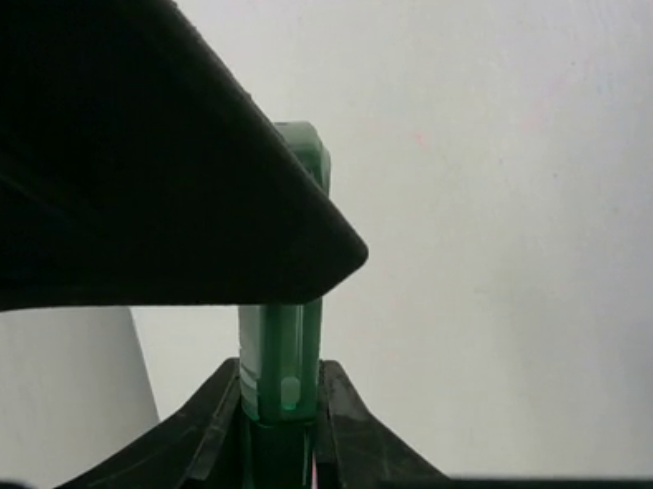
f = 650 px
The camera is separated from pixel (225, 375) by 13.1 cm.
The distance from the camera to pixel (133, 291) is 8.4 cm.
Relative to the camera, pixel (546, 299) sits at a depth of 25.0 cm.
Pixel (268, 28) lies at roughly 35.4 cm from the camera.
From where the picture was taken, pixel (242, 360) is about 10.7 cm away.
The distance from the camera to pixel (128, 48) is 6.7 cm.
